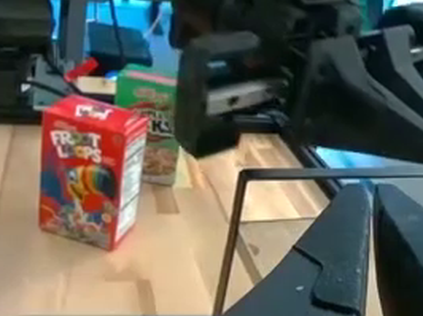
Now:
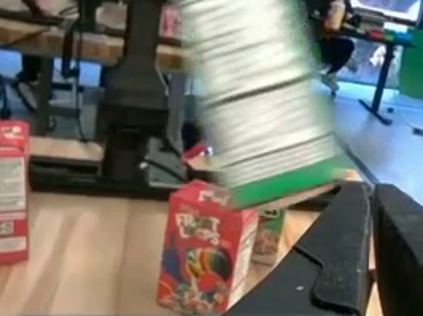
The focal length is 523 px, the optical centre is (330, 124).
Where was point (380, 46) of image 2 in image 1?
out of view
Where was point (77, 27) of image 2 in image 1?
out of view
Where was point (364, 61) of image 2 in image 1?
out of view
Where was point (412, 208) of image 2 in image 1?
on the gripper
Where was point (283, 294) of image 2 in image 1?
on the gripper
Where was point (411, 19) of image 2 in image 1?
out of view
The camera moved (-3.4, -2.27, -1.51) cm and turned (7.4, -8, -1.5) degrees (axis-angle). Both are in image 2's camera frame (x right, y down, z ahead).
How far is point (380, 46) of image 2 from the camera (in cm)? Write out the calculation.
Same point in image 1: out of view, so can't triangulate
Depth ≈ 519.8 cm
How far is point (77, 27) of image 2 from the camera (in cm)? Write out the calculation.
Same point in image 1: out of view, so can't triangulate
Depth ≈ 156.7 cm
